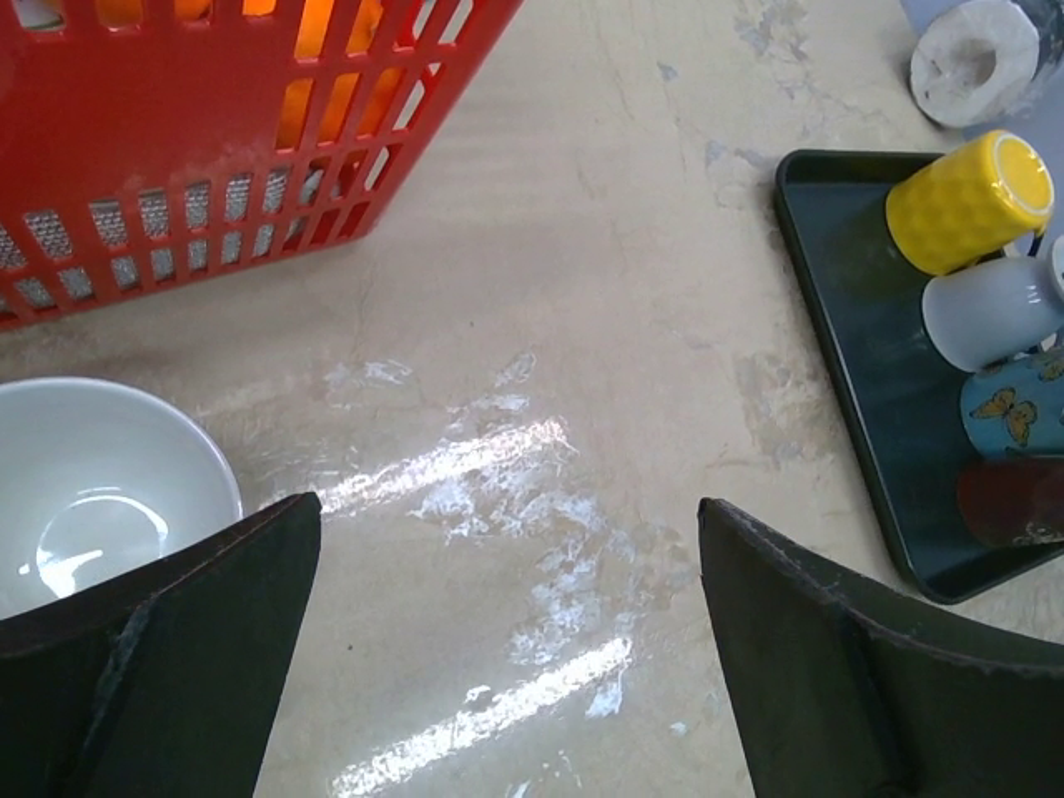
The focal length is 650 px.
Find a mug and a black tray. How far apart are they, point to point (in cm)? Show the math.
Mug: at (1014, 399), depth ≈ 48.0 cm
Black tray: at (895, 389), depth ≈ 49.5 cm
Gap in the image plane ≈ 8.3 cm
Depth gap = 49.5 − 48.0 = 1.5 cm
Total distance = √(gap in the image plane² + depth gap²) = √(8.3² + 1.5²) = 8.4 cm
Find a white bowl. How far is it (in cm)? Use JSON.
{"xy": [117, 482], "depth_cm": 27.5}
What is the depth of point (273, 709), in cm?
12.1
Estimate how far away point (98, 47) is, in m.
0.149
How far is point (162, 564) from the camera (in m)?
0.100
